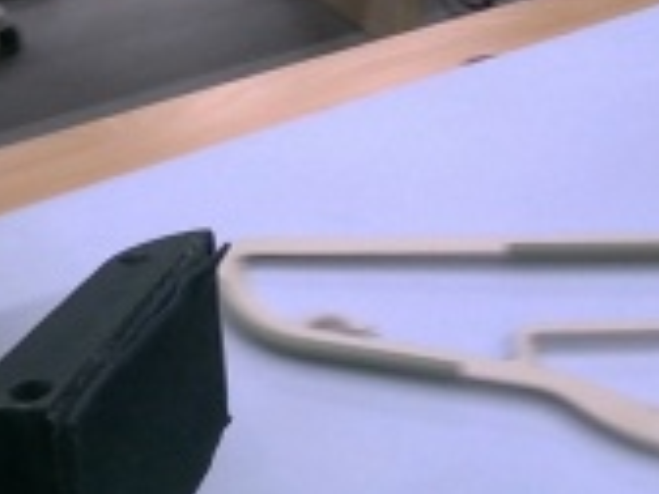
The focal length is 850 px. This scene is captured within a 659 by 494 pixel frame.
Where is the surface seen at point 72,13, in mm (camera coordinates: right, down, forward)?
(-585, -542, 2053)

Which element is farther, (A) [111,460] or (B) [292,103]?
(B) [292,103]

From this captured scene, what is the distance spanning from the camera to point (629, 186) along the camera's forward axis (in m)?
0.442

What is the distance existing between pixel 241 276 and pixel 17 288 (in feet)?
0.322

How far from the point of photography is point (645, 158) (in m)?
0.461

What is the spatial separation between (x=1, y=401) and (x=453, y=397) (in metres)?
0.282

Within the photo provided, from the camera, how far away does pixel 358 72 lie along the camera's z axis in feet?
1.937

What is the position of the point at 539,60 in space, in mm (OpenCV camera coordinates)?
(141, -125, 555)

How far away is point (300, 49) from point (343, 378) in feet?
5.330

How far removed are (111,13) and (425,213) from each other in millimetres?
1791

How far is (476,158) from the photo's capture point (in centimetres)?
46.6

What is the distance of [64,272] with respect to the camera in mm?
405

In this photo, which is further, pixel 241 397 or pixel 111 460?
pixel 241 397

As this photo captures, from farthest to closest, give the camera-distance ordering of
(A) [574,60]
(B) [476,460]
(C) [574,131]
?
(A) [574,60] → (C) [574,131] → (B) [476,460]

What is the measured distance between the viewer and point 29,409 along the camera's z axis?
67 mm

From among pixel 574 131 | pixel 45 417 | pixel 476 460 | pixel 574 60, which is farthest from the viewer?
pixel 574 60

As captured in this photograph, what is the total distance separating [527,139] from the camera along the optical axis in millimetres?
482

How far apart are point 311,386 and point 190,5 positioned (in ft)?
6.124

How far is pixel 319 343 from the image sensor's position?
35.2 cm

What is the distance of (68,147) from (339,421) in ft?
0.915

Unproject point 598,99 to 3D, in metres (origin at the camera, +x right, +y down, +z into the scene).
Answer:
(0.168, -0.092, 0.514)

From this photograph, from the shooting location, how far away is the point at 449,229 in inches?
16.47

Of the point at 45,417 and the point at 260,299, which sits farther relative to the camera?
the point at 260,299
